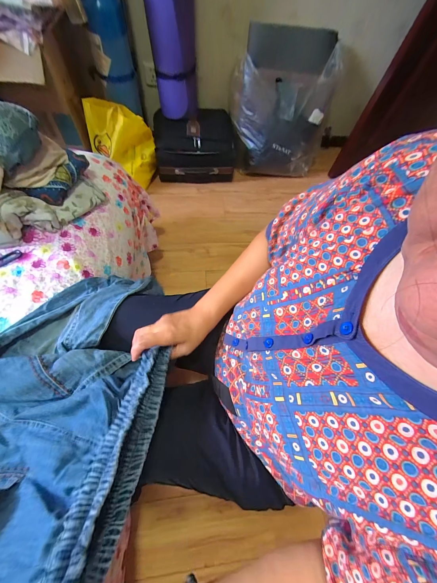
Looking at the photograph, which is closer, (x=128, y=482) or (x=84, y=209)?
(x=128, y=482)

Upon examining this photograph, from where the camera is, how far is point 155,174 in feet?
4.343

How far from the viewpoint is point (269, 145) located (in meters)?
1.231

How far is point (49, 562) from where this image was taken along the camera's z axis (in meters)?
0.230

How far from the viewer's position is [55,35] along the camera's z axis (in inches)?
36.65

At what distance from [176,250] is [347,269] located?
1008 millimetres

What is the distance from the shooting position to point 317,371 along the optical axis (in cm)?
23.4

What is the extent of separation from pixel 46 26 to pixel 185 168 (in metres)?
0.708

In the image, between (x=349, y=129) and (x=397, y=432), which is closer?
(x=397, y=432)

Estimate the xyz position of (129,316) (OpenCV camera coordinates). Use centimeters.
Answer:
(-18.2, 5.1, 47.1)

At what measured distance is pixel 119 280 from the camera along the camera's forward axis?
563mm

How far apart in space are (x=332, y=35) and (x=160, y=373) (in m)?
1.595

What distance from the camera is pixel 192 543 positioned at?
26.95 inches

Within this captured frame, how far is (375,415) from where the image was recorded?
19.1cm

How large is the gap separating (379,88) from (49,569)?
1648 millimetres

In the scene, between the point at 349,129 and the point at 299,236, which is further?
the point at 349,129

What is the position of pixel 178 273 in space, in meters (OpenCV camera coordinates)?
(-0.190, -0.085, 1.084)

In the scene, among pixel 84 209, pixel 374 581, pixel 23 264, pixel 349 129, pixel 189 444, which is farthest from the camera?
pixel 349 129

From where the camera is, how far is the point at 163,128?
4.113 ft

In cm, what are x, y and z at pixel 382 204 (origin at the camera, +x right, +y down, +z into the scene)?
(15.8, -8.4, 22.2)

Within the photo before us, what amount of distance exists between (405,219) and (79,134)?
155.6 centimetres

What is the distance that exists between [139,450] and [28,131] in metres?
0.652

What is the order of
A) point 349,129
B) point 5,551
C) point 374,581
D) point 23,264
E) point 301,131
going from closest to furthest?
point 374,581 < point 5,551 < point 23,264 < point 301,131 < point 349,129
